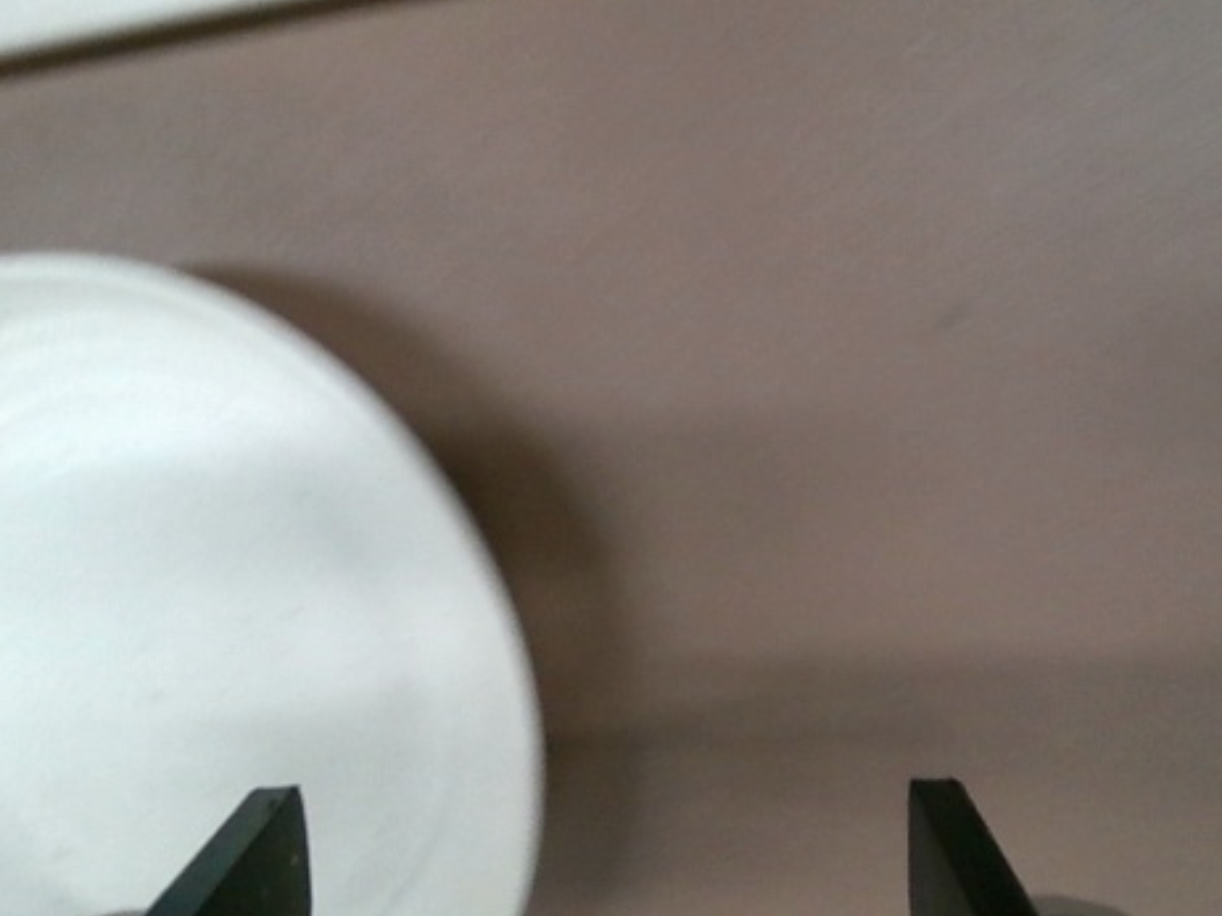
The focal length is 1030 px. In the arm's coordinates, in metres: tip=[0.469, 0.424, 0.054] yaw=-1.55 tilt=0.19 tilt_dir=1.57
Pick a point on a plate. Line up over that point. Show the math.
Plate: at (114, 611)
Going straight down, the gripper lands at: (673, 676)
Offset right in the image ≈ -0.125 m
Offset up in the image ≈ 0.014 m
Image right, in the arm's axes = (cos(yaw), sin(yaw)) = (cos(-1.55), sin(-1.55)) = (0.021, -1.000)
Image up, in the arm's axes = (-sin(yaw), cos(yaw)) = (1.000, 0.021)
Move = offset right · image right + offset up · image up = -0.125 · (0.021, -1.000) + 0.014 · (1.000, 0.021) = (0.011, 0.125) m
Target = tip + move = (0.469, 0.424) + (0.011, 0.125) = (0.480, 0.549) m
Length of the move = √(0.011² + 0.125²) = 0.125 m
Already lined up (within 0.02 m)? 0.125 ≥ 0.02, so no
